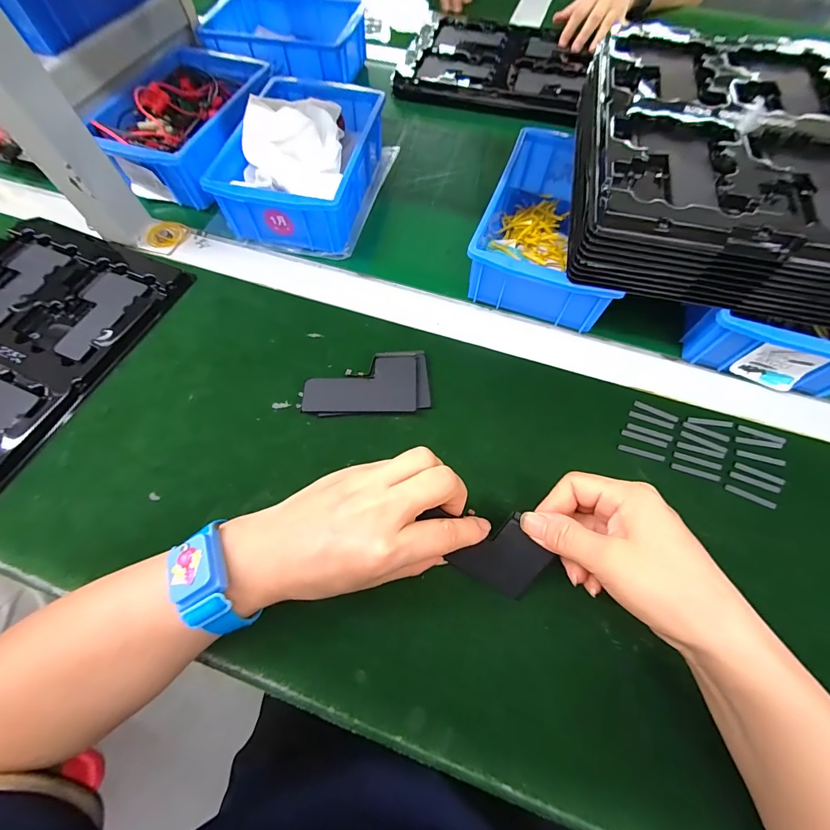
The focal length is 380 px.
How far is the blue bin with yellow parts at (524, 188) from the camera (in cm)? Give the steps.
Opposite edges: (545, 128), (545, 322)
Physical span ≈ 19.1 cm
Span in pixels = 322 - 128 = 194 px
Depth = focal length · physical span / span in pixels = 380 · 19.1 / 194 = 37.4 cm
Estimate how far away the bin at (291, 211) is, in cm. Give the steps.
Opposite edges: (206, 170), (377, 170)
Physical span ≈ 18.3 cm
Span in pixels = 377 - 206 = 171 px
Depth = focal length · physical span / span in pixels = 380 · 18.3 / 171 = 40.7 cm
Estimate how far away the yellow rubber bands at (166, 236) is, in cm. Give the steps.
Opposite edges: (145, 234), (186, 238)
Physical span ≈ 4.4 cm
Span in pixels = √((186 - 145)² + (238 - 234)²) = 41 px
Depth = focal length · physical span / span in pixels = 380 · 4.4 / 41 = 40.8 cm
